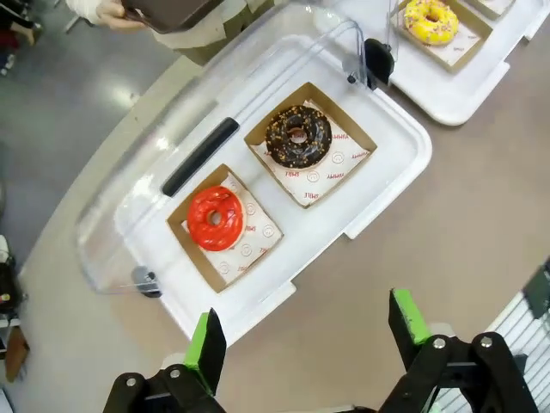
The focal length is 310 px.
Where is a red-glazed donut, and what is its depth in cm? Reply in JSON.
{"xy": [215, 237], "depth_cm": 43.1}
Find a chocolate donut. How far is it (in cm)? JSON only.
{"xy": [296, 120], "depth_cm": 41.9}
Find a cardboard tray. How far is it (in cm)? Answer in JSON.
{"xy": [306, 92], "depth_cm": 42.7}
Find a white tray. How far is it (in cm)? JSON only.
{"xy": [401, 157], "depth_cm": 40.0}
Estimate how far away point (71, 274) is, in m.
1.566
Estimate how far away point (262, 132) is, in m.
0.437
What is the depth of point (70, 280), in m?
1.566
